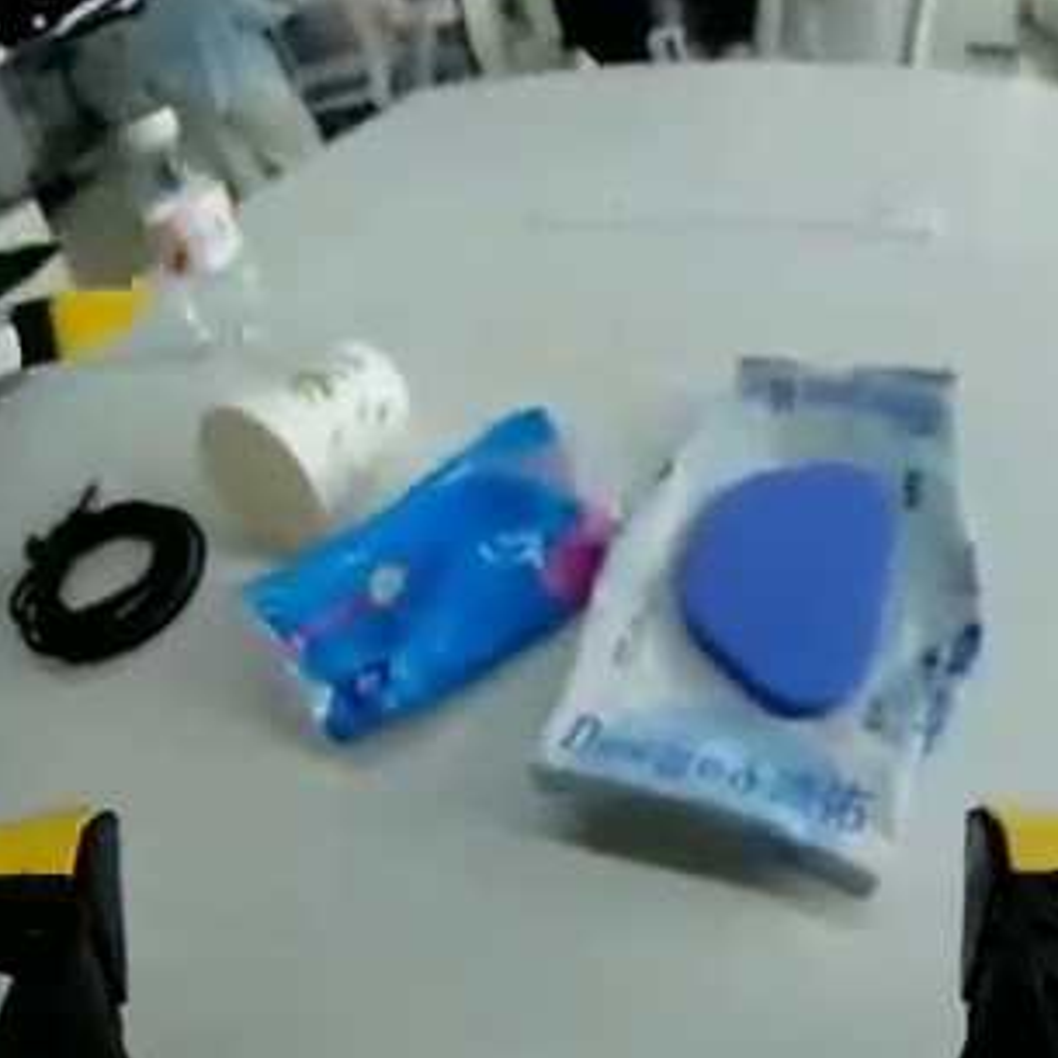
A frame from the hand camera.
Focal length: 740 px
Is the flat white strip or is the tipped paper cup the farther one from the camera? flat white strip
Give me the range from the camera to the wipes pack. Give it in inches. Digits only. 8.1
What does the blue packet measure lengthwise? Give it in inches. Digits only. 4.7
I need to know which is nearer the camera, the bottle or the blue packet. blue packet
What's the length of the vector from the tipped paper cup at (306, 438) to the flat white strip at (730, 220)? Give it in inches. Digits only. 13.5
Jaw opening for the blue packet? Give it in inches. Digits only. 2.6
